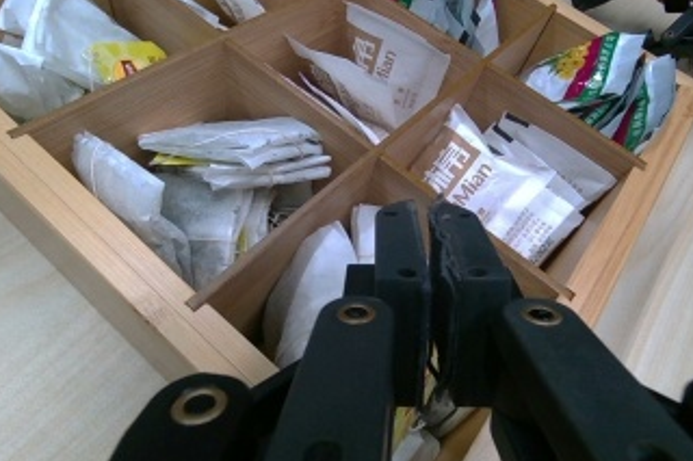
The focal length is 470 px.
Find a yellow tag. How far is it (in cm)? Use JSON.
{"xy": [120, 57], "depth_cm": 16.0}
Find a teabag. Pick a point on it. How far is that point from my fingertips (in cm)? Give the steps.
Where the fingertips would meet: at (423, 250), depth: about 11.4 cm
Teabag: at (124, 185), depth: about 12.4 cm
Forward = object depth - fingertip depth = 12.4 - 11.4 = 1.0 cm
Right of the fingertips: about -7.8 cm
Down from the fingertips: about -1.6 cm
Distance = sqrt(forward^2 + right^2 + down^2) = sqrt(1.0^2 + (-7.8)^2 + (-1.6)^2) = 8.0 cm
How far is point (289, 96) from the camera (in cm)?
15.6
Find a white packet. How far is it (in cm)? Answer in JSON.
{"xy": [241, 7], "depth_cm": 20.3}
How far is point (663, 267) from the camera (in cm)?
24.4
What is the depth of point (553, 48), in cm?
23.1
